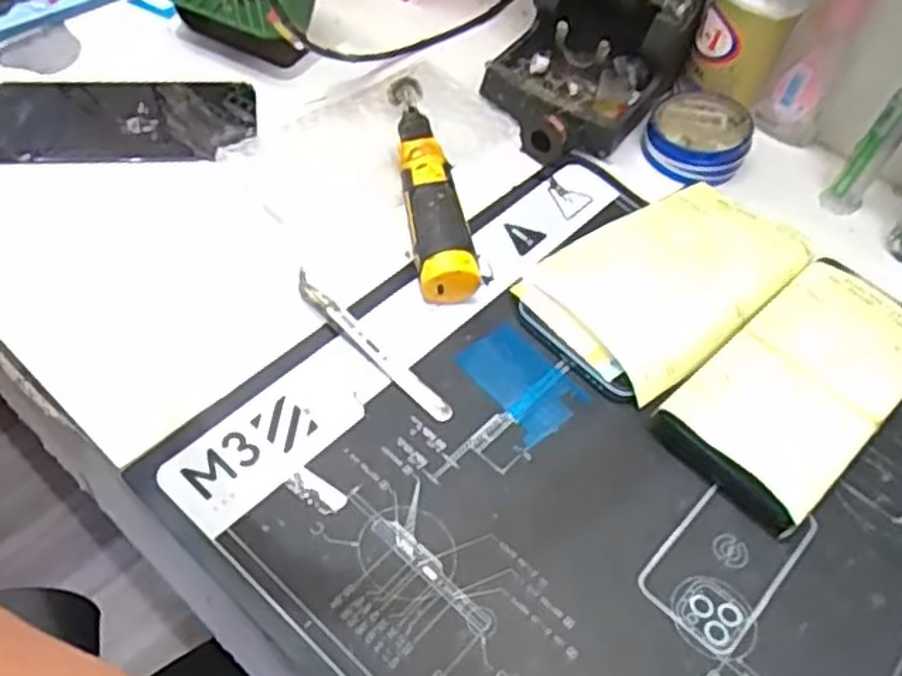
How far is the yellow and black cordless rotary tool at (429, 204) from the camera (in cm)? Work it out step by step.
Edge pixels: (401, 79), (456, 304)
Real size parallel to the image plane ≈ 13.4 cm
Apparent size = √((456 − 401)² + (304 − 79)²) = 232 px
Focal length ≈ 810 px
Depth = focal length × real size ÷ apparent size = 810 × 13.4 ÷ 232 = 46.8 cm
